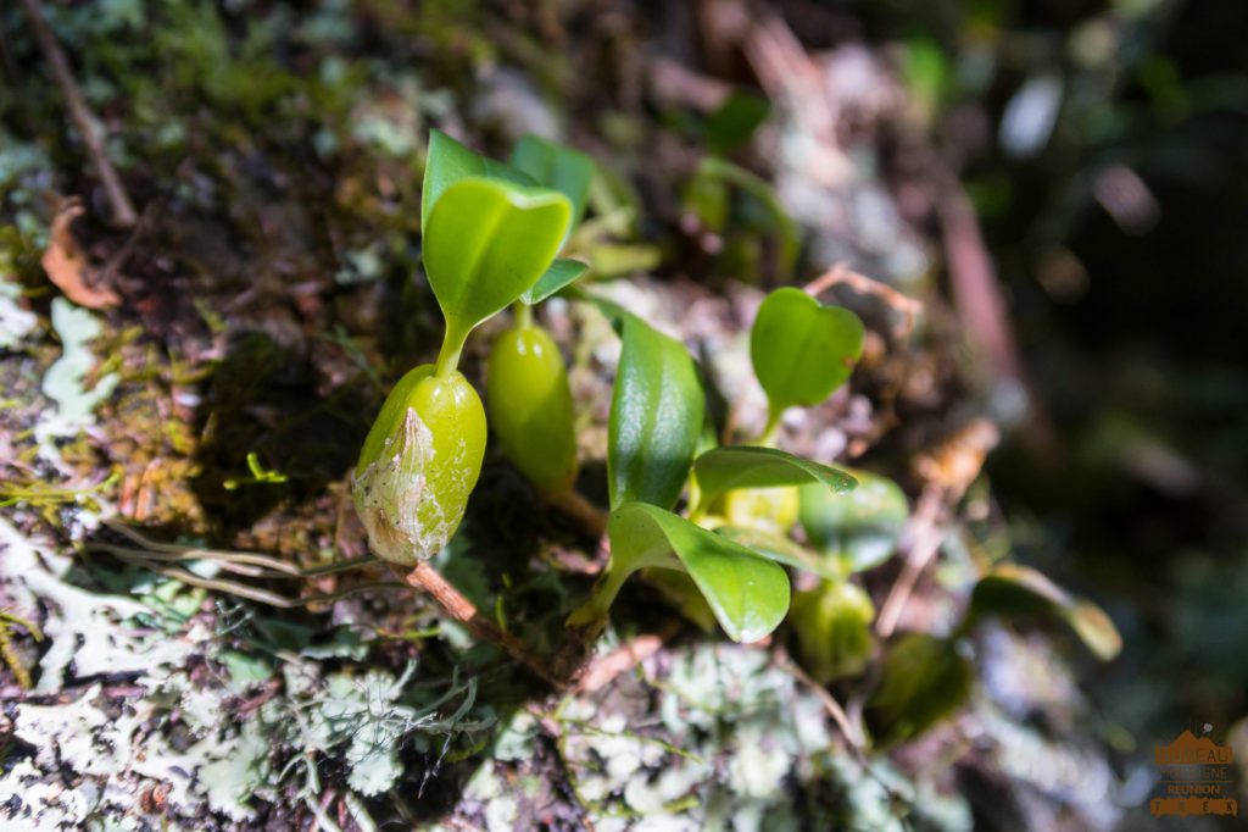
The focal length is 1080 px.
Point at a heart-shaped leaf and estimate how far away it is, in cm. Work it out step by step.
Position in the image: (705, 563)
Edges: (607, 530), (786, 608)
Span in pixels = √((786 - 607)² + (608 - 530)²) = 195 px
Physical span ≈ 1.4 cm
Distance = focal length × physical span / span in pixels = 1080 × 1.4 / 195 = 7.8 cm
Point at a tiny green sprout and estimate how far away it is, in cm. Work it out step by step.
Position in the image: (438, 398)
Edges: (397, 563), (502, 165)
Span in pixels = √((502 - 397)² + (563 - 165)²) = 412 px
Physical span ≈ 3.1 cm
Distance = focal length × physical span / span in pixels = 1080 × 3.1 / 412 = 8.1 cm
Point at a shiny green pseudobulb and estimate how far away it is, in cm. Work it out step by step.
Position in the image: (419, 464)
Edges: (393, 561), (447, 373)
Span in pixels = √((447 - 393)² + (561 - 373)²) = 196 px
Physical span ≈ 1.5 cm
Distance = focal length × physical span / span in pixels = 1080 × 1.5 / 196 = 8.3 cm
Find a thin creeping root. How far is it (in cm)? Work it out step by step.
Position in the image: (230, 565)
Edges: (87, 544), (401, 584)
Span in pixels = √((401 - 87)² + (584 - 544)²) = 317 px
Physical span ≈ 2.7 cm
Distance = focal length × physical span / span in pixels = 1080 × 2.7 / 317 = 9.2 cm
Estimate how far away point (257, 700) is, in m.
0.089
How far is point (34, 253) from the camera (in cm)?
10.0
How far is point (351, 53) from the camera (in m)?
0.129
